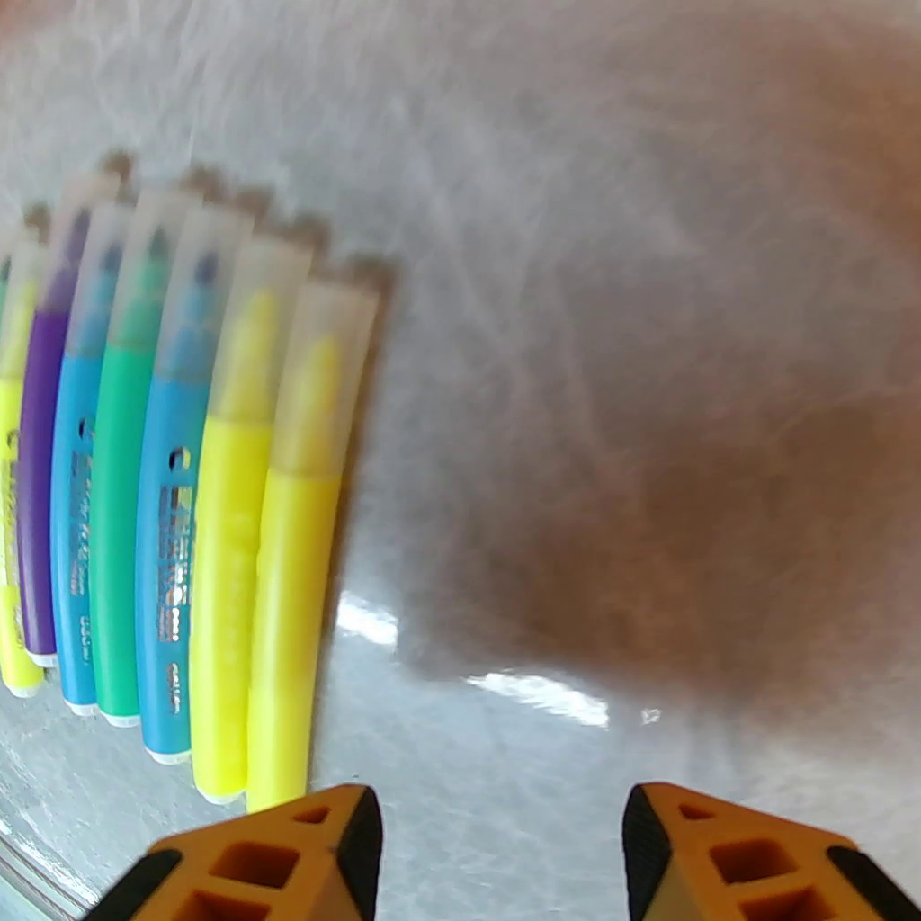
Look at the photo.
### If the yellow pen at (331,327) and the green pen at (127,369) were accidentally swapped, on which side of the green pen at (127,369) would the yellow pen at (331,327) then be, right or left?
left

### Cropping steadily from the right border, which object starts losing pixels first: the green pen at (127,369) or the yellow pen at (331,327)?
the yellow pen

